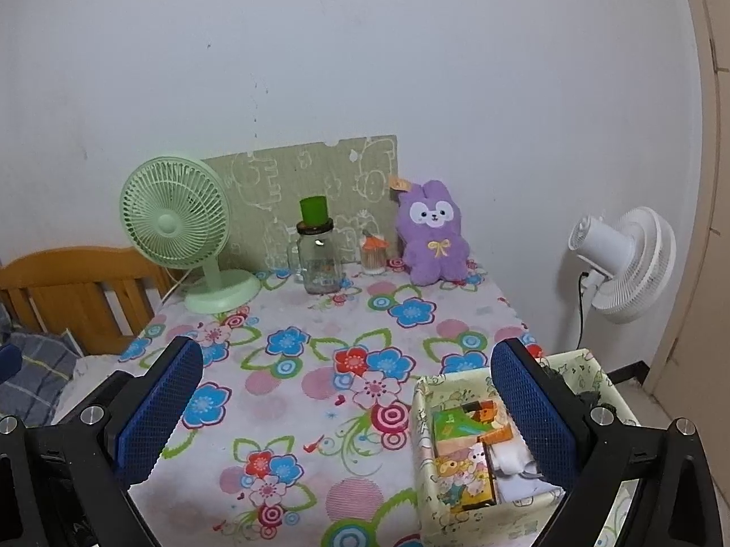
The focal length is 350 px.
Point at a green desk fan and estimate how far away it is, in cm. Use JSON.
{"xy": [179, 227], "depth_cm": 54.4}
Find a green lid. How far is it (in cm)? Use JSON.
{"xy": [313, 210], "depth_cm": 64.1}
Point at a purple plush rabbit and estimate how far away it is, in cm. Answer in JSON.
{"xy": [432, 233], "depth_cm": 66.5}
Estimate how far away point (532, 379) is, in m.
0.080
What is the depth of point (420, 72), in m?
0.667
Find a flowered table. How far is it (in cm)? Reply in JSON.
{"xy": [327, 363], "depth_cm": 49.0}
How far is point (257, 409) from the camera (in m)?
0.410
